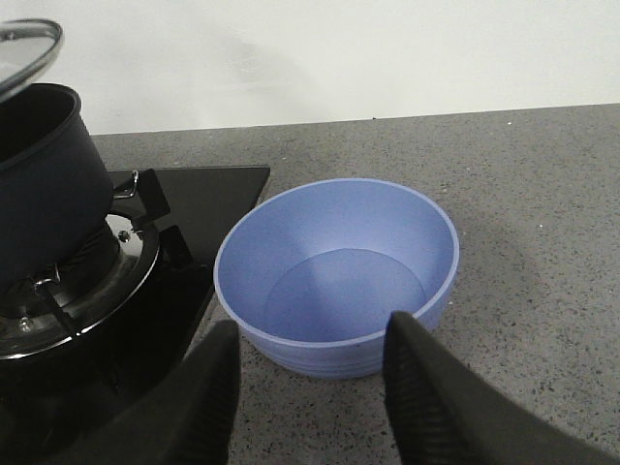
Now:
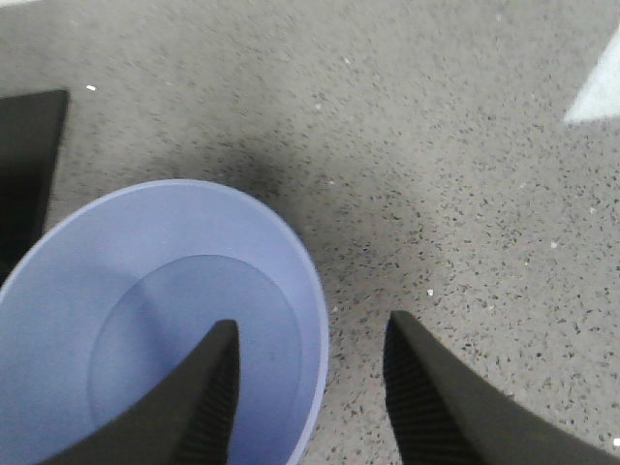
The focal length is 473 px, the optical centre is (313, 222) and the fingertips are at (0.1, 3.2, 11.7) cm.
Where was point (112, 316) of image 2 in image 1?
[287, 275]
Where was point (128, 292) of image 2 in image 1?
[301, 263]
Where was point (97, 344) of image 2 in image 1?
[274, 288]
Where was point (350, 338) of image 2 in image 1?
[462, 320]
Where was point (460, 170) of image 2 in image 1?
[555, 233]
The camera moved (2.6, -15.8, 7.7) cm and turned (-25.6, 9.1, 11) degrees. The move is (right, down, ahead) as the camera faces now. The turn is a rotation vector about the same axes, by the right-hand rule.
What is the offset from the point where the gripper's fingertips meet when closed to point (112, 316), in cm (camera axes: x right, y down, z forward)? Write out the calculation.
Same point in image 1: (287, 275)
Lens distortion: small
With the camera's turn undone = (287, 275) rotated by (25.6, -9.1, -11) degrees = (196, 69)
Shift in y = 69 - 316 = -247 px
Pixels from centre = 69 - 222 = -153 px
Depth = (focal length · move down - pixels from centre · move ahead) / shift = (473 · (-15.8) - (-153) · 7.7) / (-247) = (-7473.4 - (-1178.1)) / (-247) = -6295.3 / (-247) = 25.5 cm
Right of the camera ≈ -10.7 cm
Down from the camera ≈ 5.0 cm
From the fingertips = (right, down, depth) - fingertips = (-10.7, 5.0, 25.5) - (0.1, 3.2, 11.7) = (-10.8, 1.8, 13.8) cm
Would the fingertips close on that exact spot? no
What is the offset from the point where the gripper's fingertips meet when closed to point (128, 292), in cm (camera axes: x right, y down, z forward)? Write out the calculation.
Same point in image 1: (301, 263)
Lens distortion: small
With the camera's turn undone = (301, 263) rotated by (25.6, -9.1, -11) degrees = (208, 53)
Shift in y = 53 - 292 = -239 px
Pixels from centre = 53 - 222 = -169 px
Depth = (focal length · move down - pixels from centre · move ahead) / shift = (473 · (-15.8) - (-169) · 7.7) / (-239) = (-7473.4 - (-1301.3)) / (-239) = -6172.1 / (-239) = 25.8 cm
Right of the camera = (x - centre x) · depth / focal length = (128 - 313) · 25.8 / 473 = -10.1 cm
Down from the camera = (y - centre y) · depth / focal length = (292 - 222) · 25.8 / 473 = 3.8 cm
From the fingertips = (right, down, depth) - fingertips = (-10.1, 3.8, 25.8) - (0.1, 3.2, 11.7) = (-10.2, 0.6, 14.1) cm
Would the fingertips close on that exact spot? no
